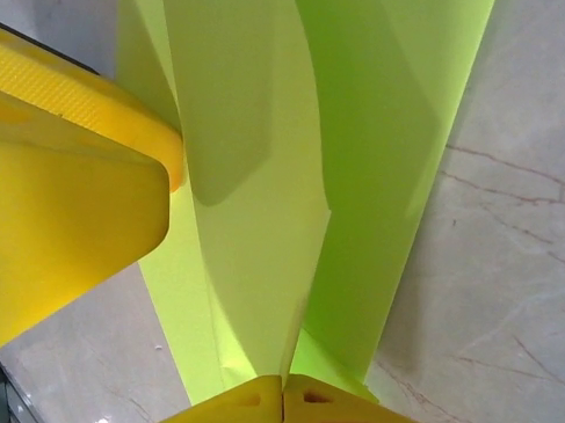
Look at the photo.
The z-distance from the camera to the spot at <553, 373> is 7 cm.
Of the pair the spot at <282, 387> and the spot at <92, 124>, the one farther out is the spot at <92, 124>.
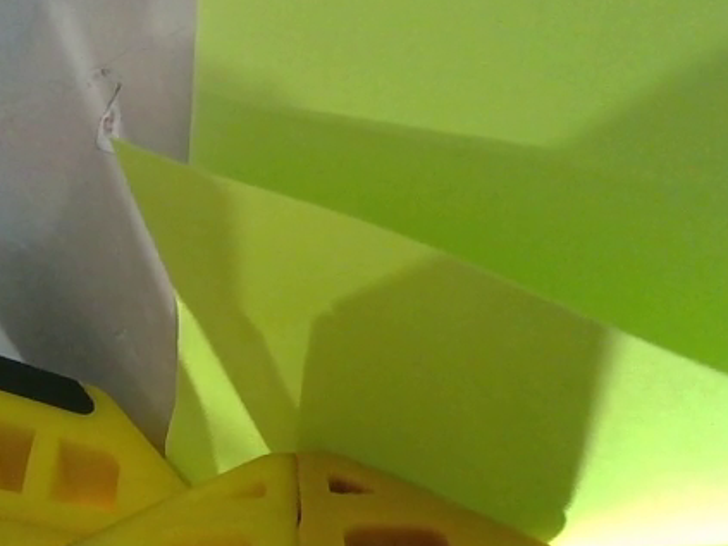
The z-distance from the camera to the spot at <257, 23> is 7 cm.
